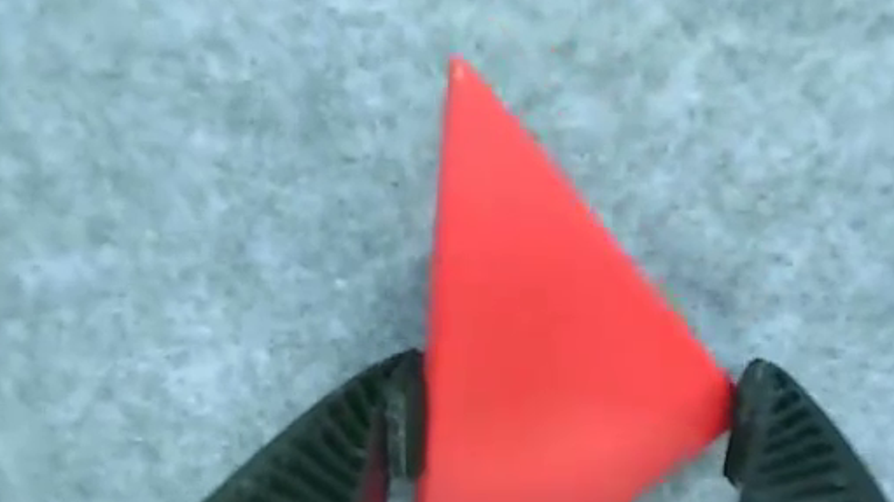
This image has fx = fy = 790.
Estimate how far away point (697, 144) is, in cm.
11.3
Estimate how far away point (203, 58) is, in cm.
10.9
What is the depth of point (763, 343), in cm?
12.3
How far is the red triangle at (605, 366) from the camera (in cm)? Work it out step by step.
True size ≈ 4.3 cm
Endpoints: (427, 353), (724, 375)
Size in the image = √((724 - 427)² + (375 - 353)²) = 298 px
Depth = focal length · true size / size in the image = 790 · 4.3 / 298 = 11.4 cm
